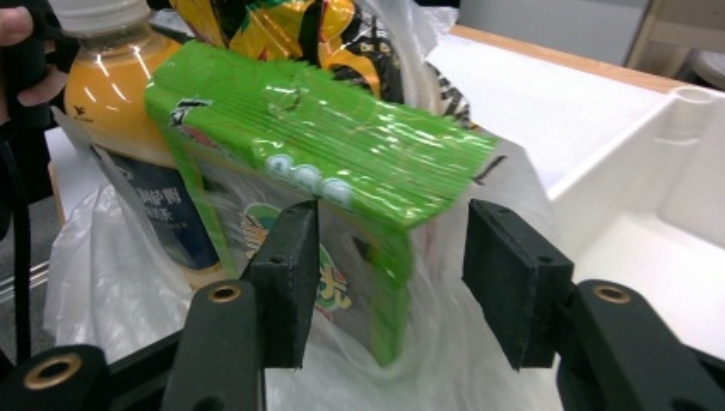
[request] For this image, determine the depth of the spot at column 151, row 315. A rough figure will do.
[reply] approximately 8 in
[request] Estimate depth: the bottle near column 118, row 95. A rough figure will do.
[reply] approximately 5 in
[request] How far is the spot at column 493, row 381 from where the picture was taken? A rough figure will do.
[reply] approximately 6 in
